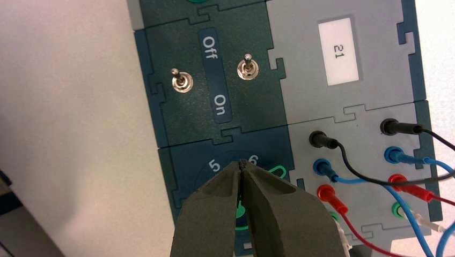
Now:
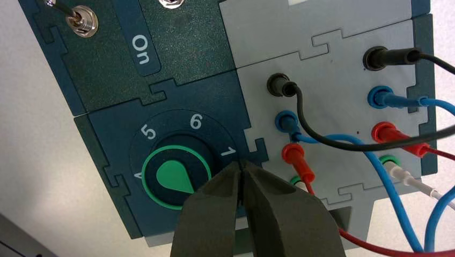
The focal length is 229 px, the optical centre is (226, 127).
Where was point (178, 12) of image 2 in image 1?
[250, 83]
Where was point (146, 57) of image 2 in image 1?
[222, 110]
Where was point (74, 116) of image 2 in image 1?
[159, 148]
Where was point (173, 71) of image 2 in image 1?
[240, 122]
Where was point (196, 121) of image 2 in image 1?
[252, 161]
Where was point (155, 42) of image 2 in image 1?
[231, 100]
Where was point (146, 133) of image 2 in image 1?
[212, 166]
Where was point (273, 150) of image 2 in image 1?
[310, 189]
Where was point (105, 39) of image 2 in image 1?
[195, 95]
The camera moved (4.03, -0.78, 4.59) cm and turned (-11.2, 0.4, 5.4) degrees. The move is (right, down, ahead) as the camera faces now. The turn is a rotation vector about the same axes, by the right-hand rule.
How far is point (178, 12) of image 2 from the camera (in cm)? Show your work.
In image 1: (250, 83)
Lens distortion: small
Corrected for the turn = (250, 83) rotated by (11.2, -0.4, -5.4) degrees = (243, 32)
Parallax in x = 243 - 178 = 65 px
Pixels from centre = 243 - 226 = 17 px
Depth = (focal length * move right - pixels from centre * move ahead) / parallax = (229 * 4.03 - 17 * 4.59) / 65 = (922.87 - 78.03) / 65 = 844.84 / 65 = 13.0 cm
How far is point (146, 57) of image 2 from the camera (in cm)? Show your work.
In image 1: (222, 110)
Lens distortion: small
Corrected for the turn = (222, 110) rotated by (11.2, -0.4, -5.4) degrees = (216, 64)
Parallax in x = 216 - 146 = 70 px
Pixels from centre = 216 - 226 = -10 px
Depth = (focal length * move right - pixels from centre * move ahead) / parallax = (229 * 4.03 - (-10) * 4.59) / 70 = (922.87 - (-45.9)) / 70 = 968.77 / 70 = 13.8 cm
